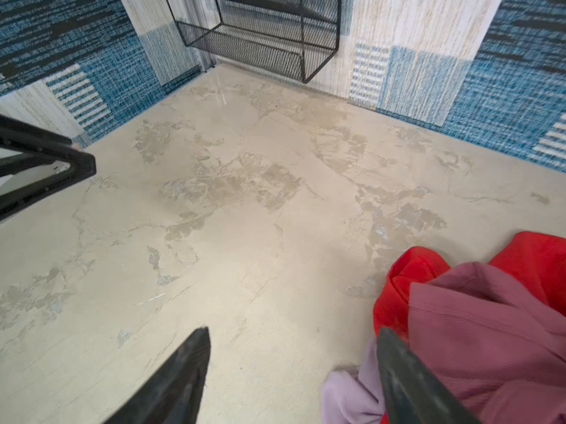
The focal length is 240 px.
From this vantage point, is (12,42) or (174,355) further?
(12,42)

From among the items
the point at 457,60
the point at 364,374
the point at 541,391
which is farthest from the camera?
the point at 457,60

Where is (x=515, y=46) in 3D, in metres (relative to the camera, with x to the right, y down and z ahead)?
(0.332, -0.222, 0.323)

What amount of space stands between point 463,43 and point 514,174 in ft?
0.678

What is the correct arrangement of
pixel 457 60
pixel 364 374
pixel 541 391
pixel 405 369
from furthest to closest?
pixel 457 60 > pixel 364 374 > pixel 541 391 > pixel 405 369

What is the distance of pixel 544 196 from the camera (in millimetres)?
330

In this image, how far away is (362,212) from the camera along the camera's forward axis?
34.7cm

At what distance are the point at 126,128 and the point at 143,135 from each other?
0.058 meters

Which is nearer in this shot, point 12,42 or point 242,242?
point 242,242

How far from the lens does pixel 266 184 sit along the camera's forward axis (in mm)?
397

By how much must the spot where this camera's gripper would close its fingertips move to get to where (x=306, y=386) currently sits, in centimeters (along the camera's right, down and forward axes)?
(2.2, 11.5, 14.7)

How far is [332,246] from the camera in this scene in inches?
12.71

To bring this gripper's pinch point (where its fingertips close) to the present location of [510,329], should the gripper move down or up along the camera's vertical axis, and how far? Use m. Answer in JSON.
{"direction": "down", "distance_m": 0.023}

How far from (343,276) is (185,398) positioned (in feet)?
0.809

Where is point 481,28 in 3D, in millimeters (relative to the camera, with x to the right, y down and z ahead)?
(290, -252, 333)

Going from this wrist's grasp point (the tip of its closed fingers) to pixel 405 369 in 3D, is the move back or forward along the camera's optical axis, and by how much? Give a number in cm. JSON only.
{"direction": "back", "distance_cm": 2.3}

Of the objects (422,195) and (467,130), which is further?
(467,130)

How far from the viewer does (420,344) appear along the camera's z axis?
0.558 feet

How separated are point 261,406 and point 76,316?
0.251 m

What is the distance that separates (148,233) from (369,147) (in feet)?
1.271

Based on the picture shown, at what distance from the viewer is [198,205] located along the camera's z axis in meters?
0.388

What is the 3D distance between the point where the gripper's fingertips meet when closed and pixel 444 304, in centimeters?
14.5

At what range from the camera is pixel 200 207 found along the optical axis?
385mm

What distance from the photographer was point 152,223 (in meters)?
0.376

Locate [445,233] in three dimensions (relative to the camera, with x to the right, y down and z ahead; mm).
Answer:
(221, 27, 315)

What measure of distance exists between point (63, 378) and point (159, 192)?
9.72 inches

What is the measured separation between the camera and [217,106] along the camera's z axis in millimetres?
544
